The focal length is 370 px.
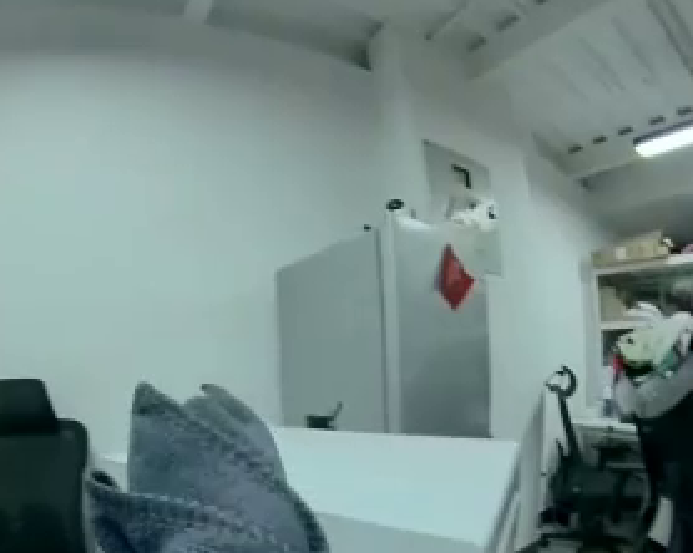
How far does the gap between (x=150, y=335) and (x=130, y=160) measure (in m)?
0.666

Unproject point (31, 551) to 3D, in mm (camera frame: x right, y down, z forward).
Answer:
(-935, 755, 657)

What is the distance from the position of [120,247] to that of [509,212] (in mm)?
1898

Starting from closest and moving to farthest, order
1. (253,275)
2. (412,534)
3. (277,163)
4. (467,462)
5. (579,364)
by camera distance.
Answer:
1. (412,534)
2. (467,462)
3. (253,275)
4. (277,163)
5. (579,364)

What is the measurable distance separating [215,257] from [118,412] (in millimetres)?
669

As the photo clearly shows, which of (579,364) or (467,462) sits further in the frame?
(579,364)

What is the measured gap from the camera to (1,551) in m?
0.603

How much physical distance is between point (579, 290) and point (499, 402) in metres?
1.681

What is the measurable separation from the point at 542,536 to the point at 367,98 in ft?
8.809

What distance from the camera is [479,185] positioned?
6.583 feet

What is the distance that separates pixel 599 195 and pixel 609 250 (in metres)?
0.997

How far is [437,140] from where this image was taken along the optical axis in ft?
6.243

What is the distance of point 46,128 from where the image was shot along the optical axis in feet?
3.815

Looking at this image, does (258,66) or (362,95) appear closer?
(258,66)

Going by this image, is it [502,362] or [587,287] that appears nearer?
[502,362]

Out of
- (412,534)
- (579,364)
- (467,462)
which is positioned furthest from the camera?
(579,364)

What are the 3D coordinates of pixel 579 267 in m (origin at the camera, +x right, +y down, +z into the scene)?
(1.870, -0.162, 2.995)

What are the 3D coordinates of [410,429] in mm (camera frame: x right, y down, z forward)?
(173, 379, 912)

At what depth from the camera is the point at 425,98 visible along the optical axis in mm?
1944

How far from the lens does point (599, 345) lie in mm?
2767

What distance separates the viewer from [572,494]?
1651 mm

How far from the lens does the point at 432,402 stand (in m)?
0.993

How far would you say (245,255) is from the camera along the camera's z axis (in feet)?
4.795
